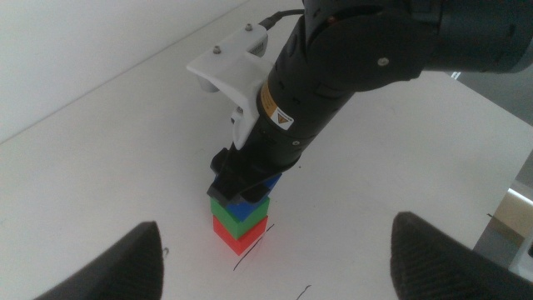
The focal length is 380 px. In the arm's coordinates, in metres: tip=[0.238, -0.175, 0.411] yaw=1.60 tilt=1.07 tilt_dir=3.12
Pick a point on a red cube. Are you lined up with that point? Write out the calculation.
Red cube: pixel (240, 245)
Spot straight below the gripper: below the image
Error right in the image: about -0.018 m
Error up in the image: about 0.155 m
Image right, in the arm's axes = (cos(yaw), sin(yaw)) = (cos(1.60), sin(1.60)) = (-0.029, 1.000)
Image up, in the arm's axes = (-sin(yaw), cos(yaw)) = (-1.000, -0.029)
Move = error right * image right + error up * image up = -0.018 * (-0.029, 1.000) + 0.155 * (-1.000, -0.029) = (-0.154, -0.022) m
Goal = tip + move = (0.238, -0.175) + (-0.154, -0.022) = (0.084, -0.197) m
Length of the move = sqrt((-0.154)^2 + (-0.022)^2) = 0.156 m
Lined up (within 0.02 m)? 0.156 >= 0.02, so no
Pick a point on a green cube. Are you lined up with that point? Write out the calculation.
Green cube: pixel (241, 226)
Spot straight below the gripper: below the image
Error right in the image: about -0.018 m
Error up in the image: about 0.152 m
Image right, in the arm's axes = (cos(yaw), sin(yaw)) = (cos(1.60), sin(1.60)) = (-0.029, 1.000)
Image up, in the arm's axes = (-sin(yaw), cos(yaw)) = (-1.000, -0.029)
Move = error right * image right + error up * image up = -0.018 * (-0.029, 1.000) + 0.152 * (-1.000, -0.029) = (-0.151, -0.022) m
Goal = tip + move = (0.238, -0.175) + (-0.151, -0.022) = (0.087, -0.197) m
Length of the move = sqrt((-0.151)^2 + (-0.022)^2) = 0.153 m
Lined up (within 0.02 m)? 0.153 >= 0.02, so no
